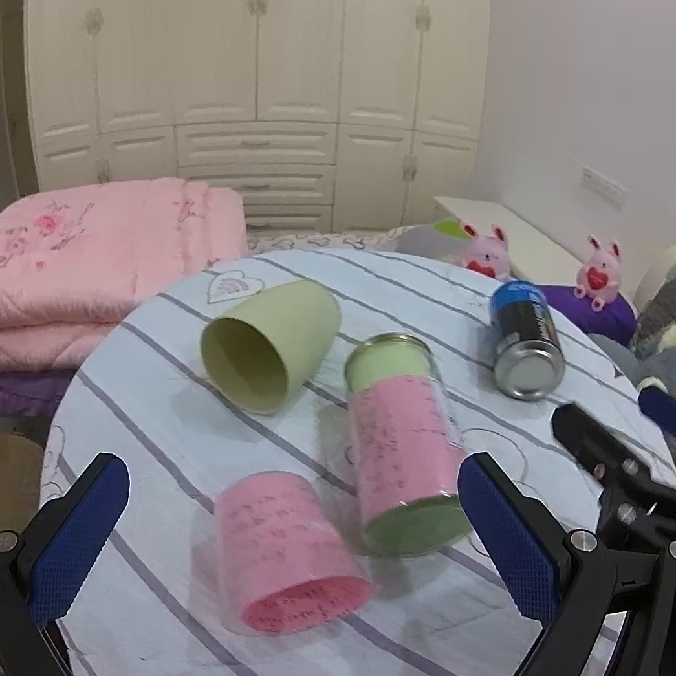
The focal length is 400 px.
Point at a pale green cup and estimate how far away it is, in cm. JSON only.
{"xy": [272, 340], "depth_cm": 25.2}
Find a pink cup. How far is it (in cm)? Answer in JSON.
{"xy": [290, 574], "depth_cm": 14.0}
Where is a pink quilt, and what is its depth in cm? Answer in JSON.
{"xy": [28, 294], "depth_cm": 71.2}
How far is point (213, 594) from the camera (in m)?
0.178
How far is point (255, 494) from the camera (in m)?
0.177
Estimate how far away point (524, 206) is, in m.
1.510
